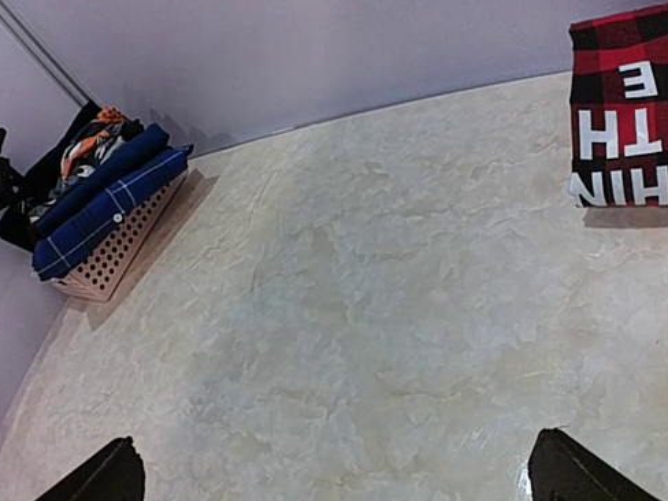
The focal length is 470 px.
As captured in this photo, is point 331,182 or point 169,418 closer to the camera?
point 169,418

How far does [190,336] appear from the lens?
503mm

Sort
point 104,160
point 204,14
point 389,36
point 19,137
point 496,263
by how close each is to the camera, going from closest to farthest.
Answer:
point 496,263 < point 389,36 < point 204,14 < point 104,160 < point 19,137

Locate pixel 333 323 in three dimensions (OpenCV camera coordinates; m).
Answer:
(-0.001, 0.064, 0.406)

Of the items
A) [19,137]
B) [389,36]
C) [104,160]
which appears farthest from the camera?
[19,137]

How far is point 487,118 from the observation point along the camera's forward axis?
0.46 m

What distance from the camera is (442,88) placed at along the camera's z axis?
0.55 m

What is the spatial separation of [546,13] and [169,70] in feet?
1.86

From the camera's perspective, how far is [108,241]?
2.176 ft

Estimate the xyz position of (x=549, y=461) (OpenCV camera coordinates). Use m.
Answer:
(0.046, 0.046, 0.087)

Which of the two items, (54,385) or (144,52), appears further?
(144,52)

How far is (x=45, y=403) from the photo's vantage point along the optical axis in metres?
0.59

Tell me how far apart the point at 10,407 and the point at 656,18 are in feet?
3.38

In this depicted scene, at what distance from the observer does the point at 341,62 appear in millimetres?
569

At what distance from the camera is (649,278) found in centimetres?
27.1

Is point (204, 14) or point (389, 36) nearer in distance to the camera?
point (389, 36)

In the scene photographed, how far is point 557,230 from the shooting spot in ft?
1.10

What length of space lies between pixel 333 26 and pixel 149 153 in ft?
1.09

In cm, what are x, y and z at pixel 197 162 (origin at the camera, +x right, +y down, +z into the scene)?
(-24.4, -15.7, 80.2)

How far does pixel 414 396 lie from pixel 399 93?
1.326 ft

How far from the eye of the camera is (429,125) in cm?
50.8

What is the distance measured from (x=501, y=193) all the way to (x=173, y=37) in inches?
20.89

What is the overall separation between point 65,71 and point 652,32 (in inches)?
37.54
